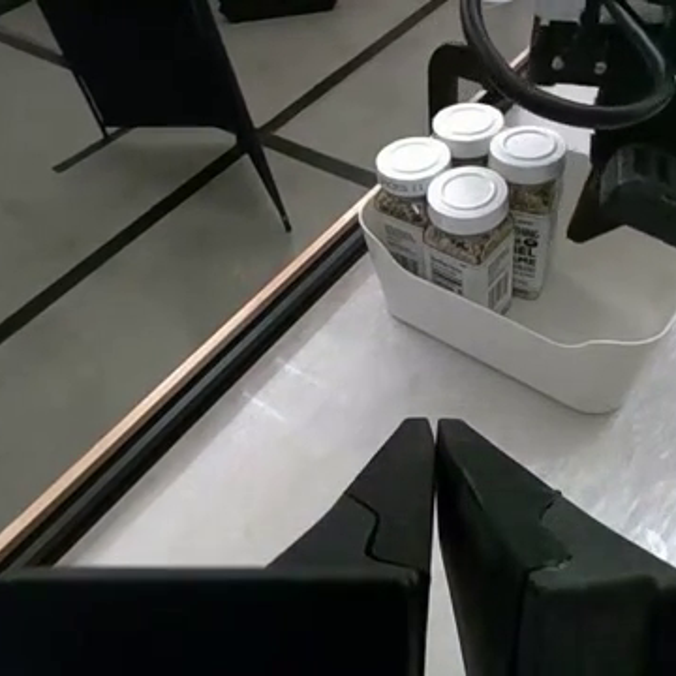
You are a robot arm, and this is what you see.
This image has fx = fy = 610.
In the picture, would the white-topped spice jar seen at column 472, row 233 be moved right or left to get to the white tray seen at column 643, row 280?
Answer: right
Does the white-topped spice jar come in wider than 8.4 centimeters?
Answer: no
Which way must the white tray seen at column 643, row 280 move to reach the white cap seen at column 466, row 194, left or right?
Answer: left
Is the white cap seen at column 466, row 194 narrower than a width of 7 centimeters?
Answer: yes
